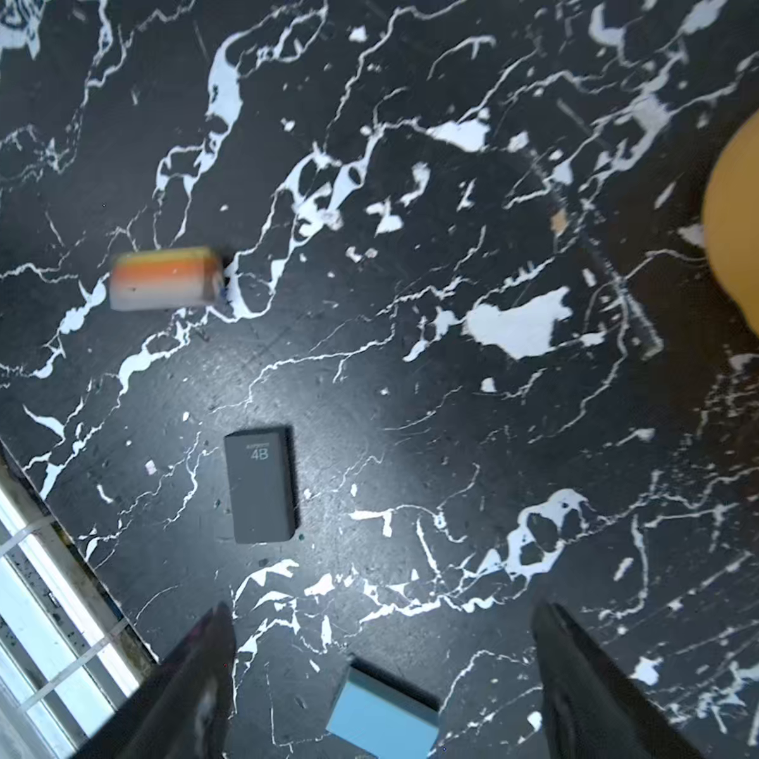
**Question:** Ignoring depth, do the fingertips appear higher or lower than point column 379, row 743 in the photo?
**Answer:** higher

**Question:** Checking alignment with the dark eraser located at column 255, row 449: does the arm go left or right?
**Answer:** left

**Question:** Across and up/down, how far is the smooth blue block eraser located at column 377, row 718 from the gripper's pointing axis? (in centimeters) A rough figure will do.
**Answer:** left by 1 centimeter, down by 11 centimeters

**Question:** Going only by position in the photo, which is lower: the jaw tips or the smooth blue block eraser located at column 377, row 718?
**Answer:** the smooth blue block eraser located at column 377, row 718

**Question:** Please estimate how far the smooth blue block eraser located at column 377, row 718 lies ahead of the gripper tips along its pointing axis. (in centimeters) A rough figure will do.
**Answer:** around 4 centimeters

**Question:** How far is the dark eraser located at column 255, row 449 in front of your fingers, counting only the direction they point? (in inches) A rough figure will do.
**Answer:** around 3 inches

